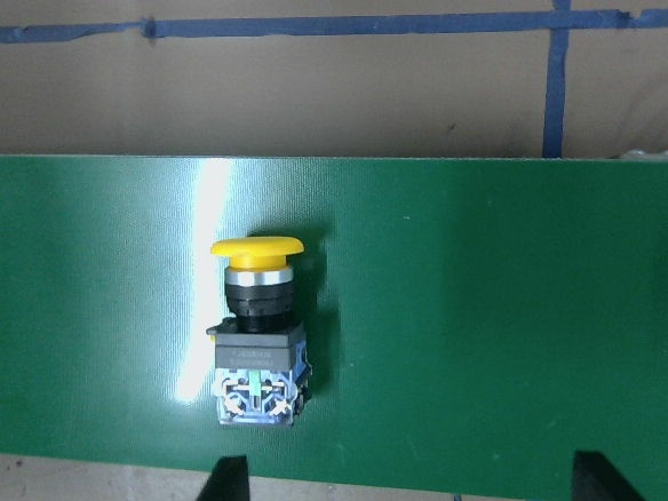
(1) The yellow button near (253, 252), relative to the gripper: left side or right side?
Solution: left
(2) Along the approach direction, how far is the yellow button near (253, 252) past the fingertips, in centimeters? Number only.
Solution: 7.0
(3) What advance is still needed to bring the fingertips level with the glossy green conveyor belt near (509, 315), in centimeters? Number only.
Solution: 7.9
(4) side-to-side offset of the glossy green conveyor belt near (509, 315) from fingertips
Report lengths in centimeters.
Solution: right by 5.0
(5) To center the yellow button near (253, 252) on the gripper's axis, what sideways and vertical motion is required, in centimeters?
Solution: left by 6.0, up by 6.0
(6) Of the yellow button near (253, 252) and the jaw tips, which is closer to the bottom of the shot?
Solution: the jaw tips
